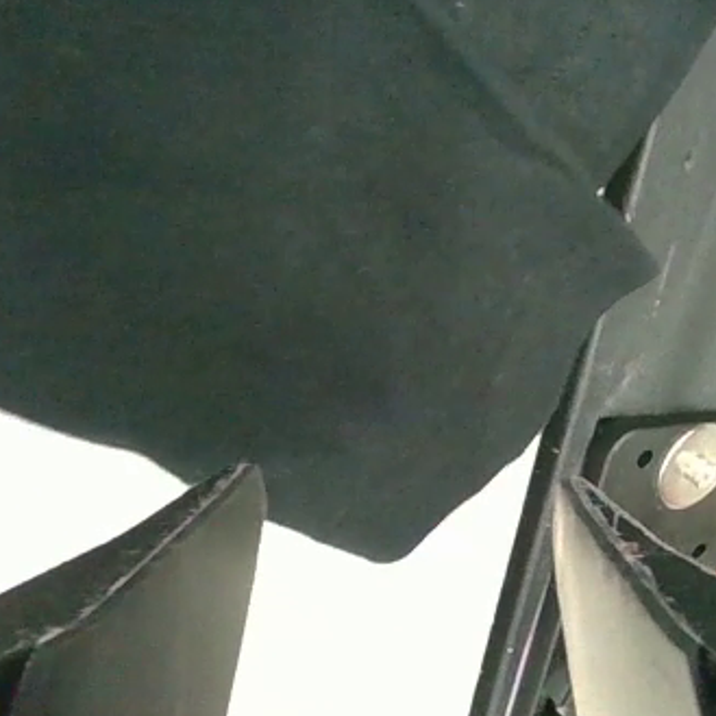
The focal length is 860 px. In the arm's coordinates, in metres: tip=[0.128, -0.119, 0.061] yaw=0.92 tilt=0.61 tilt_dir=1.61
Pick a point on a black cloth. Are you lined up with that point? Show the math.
Black cloth: pixel (203, 168)
Spot straight below the gripper: (303, 374)
Gap right in the picture: about -0.017 m
Gap up in the picture: about 0.046 m
Picture right, in the arm's axes = (cos(yaw), sin(yaw)) = (cos(0.92), sin(0.92)) = (0.606, 0.796)
Picture up, in the arm's axes = (-sin(yaw), cos(yaw)) = (-0.796, 0.606)
Move = gap right * picture right + gap up * picture up = -0.017 * (0.606, 0.796) + 0.046 * (-0.796, 0.606) = (-0.047, 0.014) m
Target = tip + move = (0.128, -0.119) + (-0.047, 0.014) = (0.081, -0.105) m
Length of the move = sqrt((-0.047)^2 + 0.014^2) = 0.049 m
Lined up (within 0.02 m)? 0.049 >= 0.02, so no
